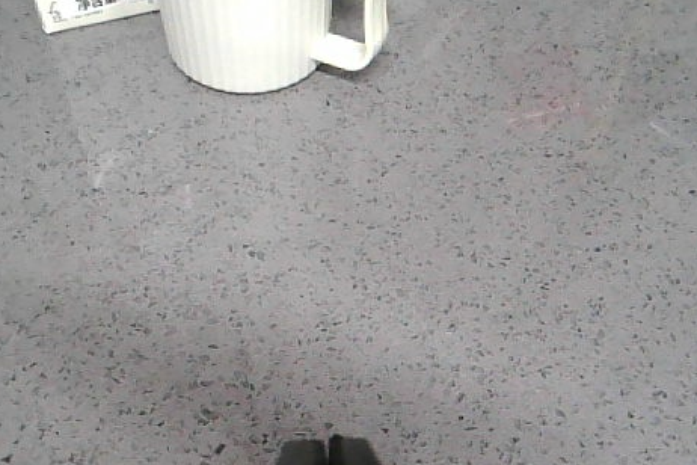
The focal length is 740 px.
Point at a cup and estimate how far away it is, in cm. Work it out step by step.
Position in the image: (246, 30)
Endpoints: (165, 30), (386, 30)
Apparent size = 386 - 165 = 221 px
Actual size: about 9.7 cm
Distance from the camera = focal length * actual size / apparent size = 740 * 9.7 / 221 = 32.5 cm
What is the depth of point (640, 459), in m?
0.235
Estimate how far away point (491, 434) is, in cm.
23.8
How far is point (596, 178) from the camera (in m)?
0.313
